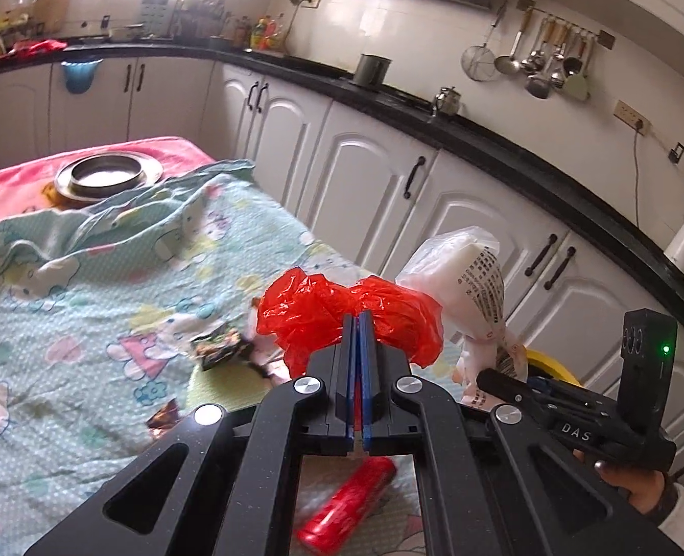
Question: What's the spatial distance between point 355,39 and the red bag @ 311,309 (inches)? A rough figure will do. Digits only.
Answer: 67

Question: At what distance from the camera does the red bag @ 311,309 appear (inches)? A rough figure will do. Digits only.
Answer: 5

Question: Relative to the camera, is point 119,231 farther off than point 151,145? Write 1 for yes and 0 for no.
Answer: 0

